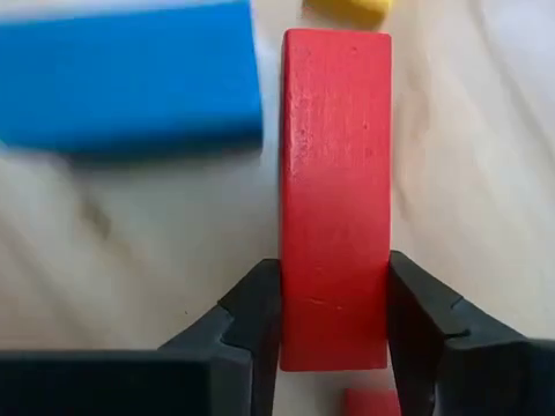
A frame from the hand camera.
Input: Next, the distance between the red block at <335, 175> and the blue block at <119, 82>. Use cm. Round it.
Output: 6cm
